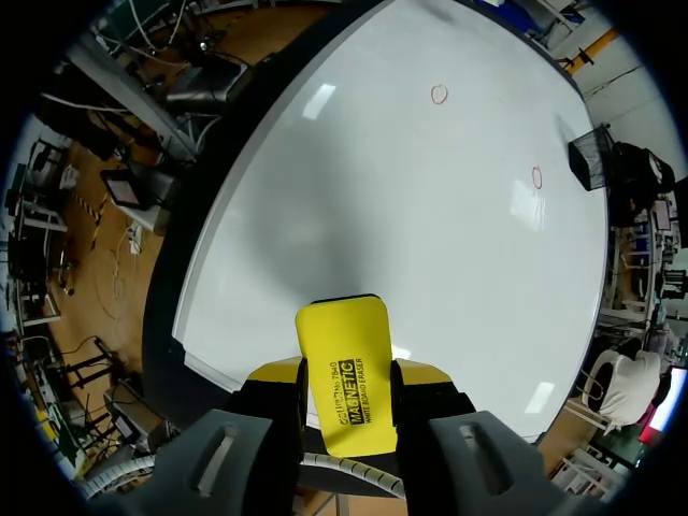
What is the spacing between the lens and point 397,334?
186 mm

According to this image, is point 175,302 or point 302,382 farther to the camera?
point 175,302

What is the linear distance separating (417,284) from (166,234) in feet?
0.836

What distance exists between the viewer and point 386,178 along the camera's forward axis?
18.9 cm

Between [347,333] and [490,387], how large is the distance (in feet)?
0.701

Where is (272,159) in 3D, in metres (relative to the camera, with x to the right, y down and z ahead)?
(-0.070, -0.094, 0.183)

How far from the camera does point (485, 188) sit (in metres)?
0.195

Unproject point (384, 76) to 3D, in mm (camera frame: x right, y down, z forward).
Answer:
(40, -212, 192)

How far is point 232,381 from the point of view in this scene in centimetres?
17.7

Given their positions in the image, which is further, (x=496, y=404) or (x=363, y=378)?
(x=496, y=404)

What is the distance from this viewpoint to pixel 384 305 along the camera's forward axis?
107 mm

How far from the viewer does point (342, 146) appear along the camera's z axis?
187 millimetres

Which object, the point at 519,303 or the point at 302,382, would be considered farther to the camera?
the point at 519,303

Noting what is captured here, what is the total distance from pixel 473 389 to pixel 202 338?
0.283 m

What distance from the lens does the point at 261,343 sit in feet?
0.589

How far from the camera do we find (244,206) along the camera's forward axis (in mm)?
181

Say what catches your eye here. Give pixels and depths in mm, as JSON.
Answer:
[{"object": "eraser", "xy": [342, 334], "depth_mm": 101}]

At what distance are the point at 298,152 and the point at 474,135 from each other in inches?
7.54
